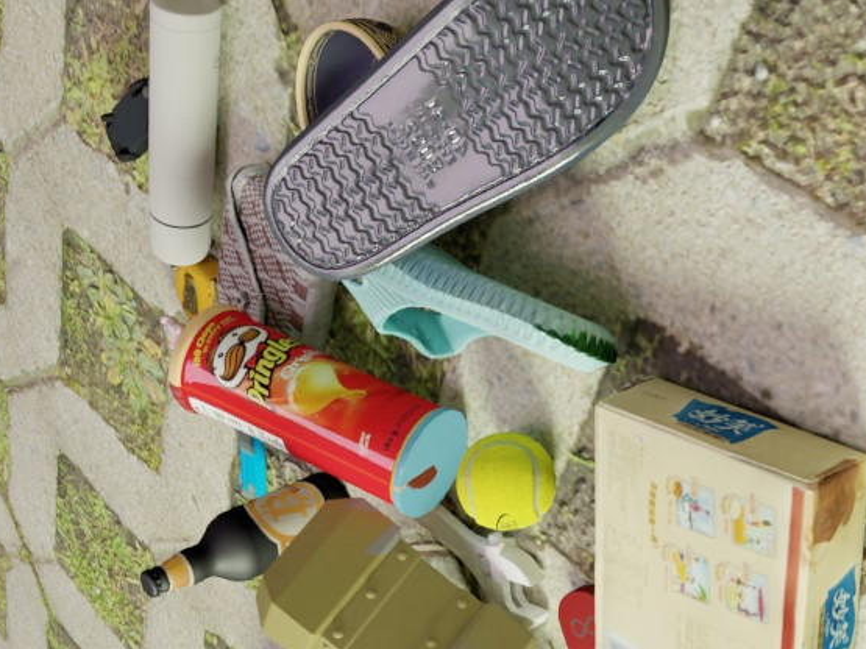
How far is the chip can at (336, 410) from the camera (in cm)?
103.6
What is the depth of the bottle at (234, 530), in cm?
115.1
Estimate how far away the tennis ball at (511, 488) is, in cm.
94.0
